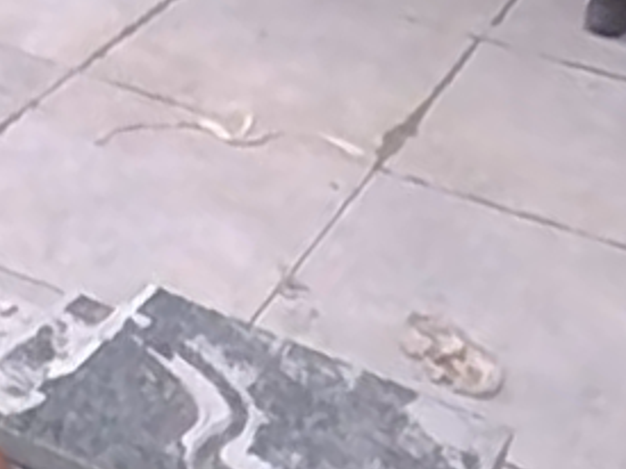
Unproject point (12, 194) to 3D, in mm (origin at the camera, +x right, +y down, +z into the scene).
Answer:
(-473, -64, 2144)

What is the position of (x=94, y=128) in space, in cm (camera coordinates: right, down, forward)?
(-37.6, -18.3, 236.3)

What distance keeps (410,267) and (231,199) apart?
32.3 cm

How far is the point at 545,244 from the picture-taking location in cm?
226.5

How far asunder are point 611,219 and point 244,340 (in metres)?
1.722

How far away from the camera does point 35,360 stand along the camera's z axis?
689mm

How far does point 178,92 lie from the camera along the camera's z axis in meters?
2.504

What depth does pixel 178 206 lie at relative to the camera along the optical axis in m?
2.225

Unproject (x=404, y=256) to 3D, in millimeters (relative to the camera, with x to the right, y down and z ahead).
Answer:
(140, 34, 2180)

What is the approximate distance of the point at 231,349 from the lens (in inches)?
26.86

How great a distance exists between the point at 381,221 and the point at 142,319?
62.82 inches

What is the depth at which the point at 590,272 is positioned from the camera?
2.217m

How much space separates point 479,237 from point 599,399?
405 millimetres

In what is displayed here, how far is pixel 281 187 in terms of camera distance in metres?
2.293

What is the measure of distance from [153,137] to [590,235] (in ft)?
2.419

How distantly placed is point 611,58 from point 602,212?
0.641 metres

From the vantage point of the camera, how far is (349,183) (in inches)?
91.94

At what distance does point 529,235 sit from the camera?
2.273 metres
